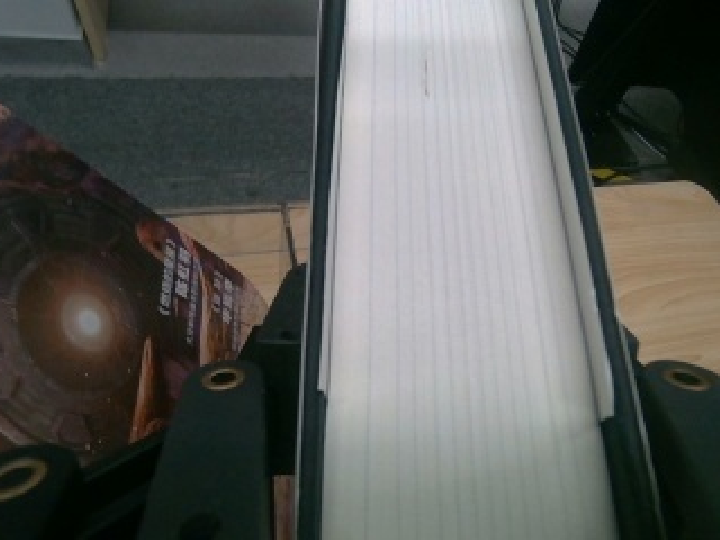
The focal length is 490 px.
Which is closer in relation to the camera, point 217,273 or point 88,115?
point 217,273

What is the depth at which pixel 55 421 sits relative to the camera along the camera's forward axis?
0.147 m

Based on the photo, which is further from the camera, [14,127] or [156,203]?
[156,203]

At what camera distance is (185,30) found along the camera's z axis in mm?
1445

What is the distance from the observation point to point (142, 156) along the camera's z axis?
1.178 metres

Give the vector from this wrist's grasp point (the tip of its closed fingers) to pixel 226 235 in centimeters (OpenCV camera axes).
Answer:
(-11.4, -3.4, 26.2)

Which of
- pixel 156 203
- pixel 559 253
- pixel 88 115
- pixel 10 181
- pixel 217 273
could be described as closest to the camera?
pixel 559 253

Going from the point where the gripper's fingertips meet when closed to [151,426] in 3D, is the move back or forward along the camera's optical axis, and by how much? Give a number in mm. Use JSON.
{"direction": "forward", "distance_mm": 70}

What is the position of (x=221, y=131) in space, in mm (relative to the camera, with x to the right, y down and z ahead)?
(-355, -356, 1261)

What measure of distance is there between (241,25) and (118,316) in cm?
155.3

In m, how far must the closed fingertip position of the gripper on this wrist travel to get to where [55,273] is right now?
0.122

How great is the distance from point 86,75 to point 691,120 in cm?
166.3

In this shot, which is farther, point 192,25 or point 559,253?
point 192,25

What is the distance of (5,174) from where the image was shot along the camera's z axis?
155 mm

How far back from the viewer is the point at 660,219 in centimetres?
46.7

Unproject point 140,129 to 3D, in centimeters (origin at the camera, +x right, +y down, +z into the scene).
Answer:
(-54.4, -35.0, 122.1)

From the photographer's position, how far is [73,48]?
4.248 feet

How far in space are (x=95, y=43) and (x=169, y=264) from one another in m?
1.361

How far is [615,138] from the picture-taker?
1489 millimetres

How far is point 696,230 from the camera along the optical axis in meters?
0.466

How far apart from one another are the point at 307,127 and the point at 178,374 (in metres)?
1.200

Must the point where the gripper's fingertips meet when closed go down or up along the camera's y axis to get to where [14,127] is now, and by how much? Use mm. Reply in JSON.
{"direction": "up", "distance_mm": 55}

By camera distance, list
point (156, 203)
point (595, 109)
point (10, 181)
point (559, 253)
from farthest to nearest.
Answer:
point (595, 109) > point (156, 203) > point (10, 181) > point (559, 253)

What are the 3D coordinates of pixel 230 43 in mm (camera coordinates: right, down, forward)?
(-382, -670, 1448)

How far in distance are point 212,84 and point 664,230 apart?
122.2 cm

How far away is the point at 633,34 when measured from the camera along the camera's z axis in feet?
3.938

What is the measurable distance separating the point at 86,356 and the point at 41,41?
1.460 meters
